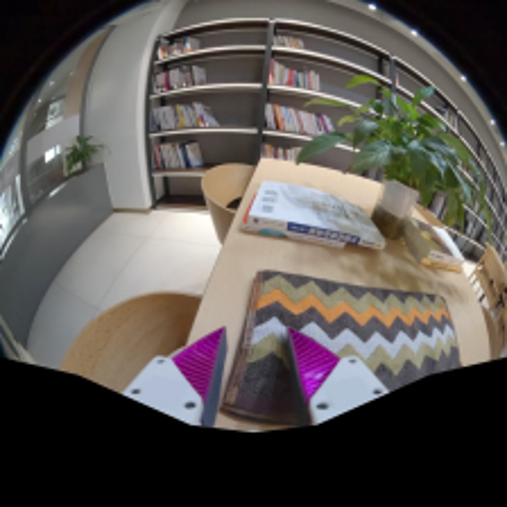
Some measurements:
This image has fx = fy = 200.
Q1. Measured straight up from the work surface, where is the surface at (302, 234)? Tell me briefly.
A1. Relative to the work surface, the height of the surface at (302, 234) is 1.5 centimeters.

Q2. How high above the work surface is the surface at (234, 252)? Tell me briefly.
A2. Relative to the work surface, the height of the surface at (234, 252) is 0.0 centimeters.

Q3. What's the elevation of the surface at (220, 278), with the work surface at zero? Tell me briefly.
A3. The surface at (220, 278) is 0.0 centimeters above the work surface.

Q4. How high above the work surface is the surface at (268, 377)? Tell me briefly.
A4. The surface at (268, 377) is 1.5 centimeters above the work surface.

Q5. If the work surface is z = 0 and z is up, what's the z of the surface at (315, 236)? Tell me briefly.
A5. Relative to the work surface, the height of the surface at (315, 236) is 1.5 centimeters.

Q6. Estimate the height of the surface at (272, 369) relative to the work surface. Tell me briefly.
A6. Relative to the work surface, the height of the surface at (272, 369) is 1.5 centimeters.

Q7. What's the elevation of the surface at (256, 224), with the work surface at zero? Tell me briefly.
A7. Relative to the work surface, the height of the surface at (256, 224) is 1.9 centimeters.

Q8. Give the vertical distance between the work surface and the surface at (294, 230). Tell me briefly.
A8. The surface at (294, 230) is 1.9 centimeters above the work surface.

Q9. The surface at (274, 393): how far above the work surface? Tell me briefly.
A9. Measured up from the work surface, the surface at (274, 393) is at 1.5 centimeters.

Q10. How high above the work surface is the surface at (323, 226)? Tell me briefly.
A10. Measured up from the work surface, the surface at (323, 226) is at 3.4 centimeters.

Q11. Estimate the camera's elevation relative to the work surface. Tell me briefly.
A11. The lens's height over the work surface is 19.6 centimeters.

